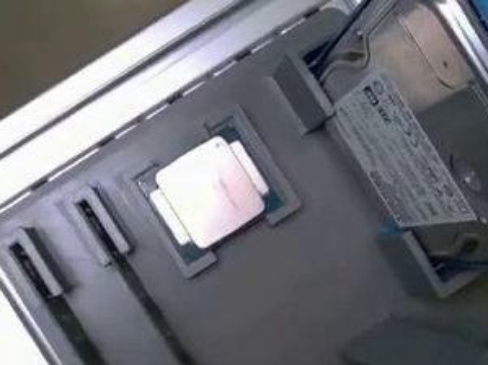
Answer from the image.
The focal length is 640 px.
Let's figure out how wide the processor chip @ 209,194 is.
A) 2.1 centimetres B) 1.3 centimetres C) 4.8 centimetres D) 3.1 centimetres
C)
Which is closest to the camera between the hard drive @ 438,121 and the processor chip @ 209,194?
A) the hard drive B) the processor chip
A)
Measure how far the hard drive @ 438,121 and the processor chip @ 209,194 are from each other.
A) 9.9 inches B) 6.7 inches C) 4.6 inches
C)
